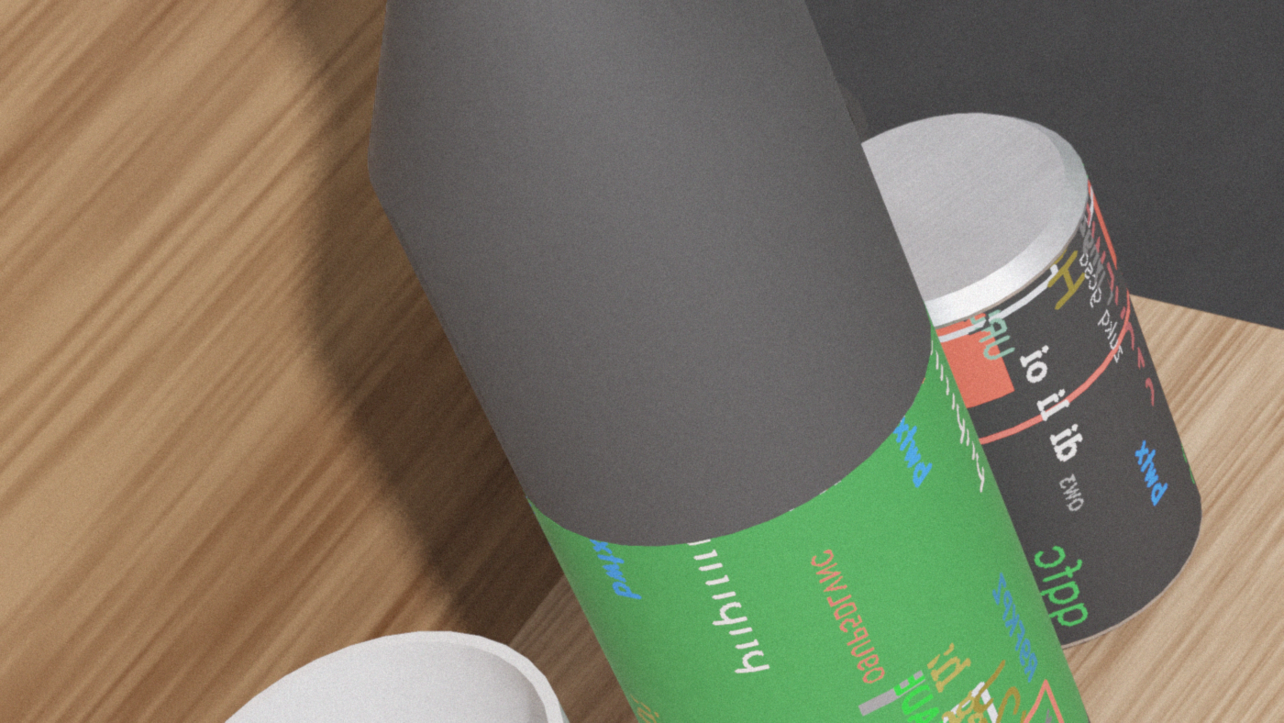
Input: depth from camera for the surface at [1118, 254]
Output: The surface at [1118, 254] has a depth from the camera of 250.4 centimeters.
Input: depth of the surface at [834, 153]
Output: The camera sees the surface at [834, 153] at a depth of 73.0 centimeters.
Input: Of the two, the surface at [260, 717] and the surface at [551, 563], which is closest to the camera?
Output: Of the surface at [260, 717] and the surface at [551, 563], nearest the camera position is the surface at [260, 717].
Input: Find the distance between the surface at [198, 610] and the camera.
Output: The depth at the surface at [198, 610] is 90.2 centimeters.
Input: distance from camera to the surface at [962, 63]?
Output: Looking through the camera, the surface at [962, 63] is about 271.6 centimeters away.
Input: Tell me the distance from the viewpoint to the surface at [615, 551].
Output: In camera coordinates, the surface at [615, 551] has a depth of 76.1 centimeters.
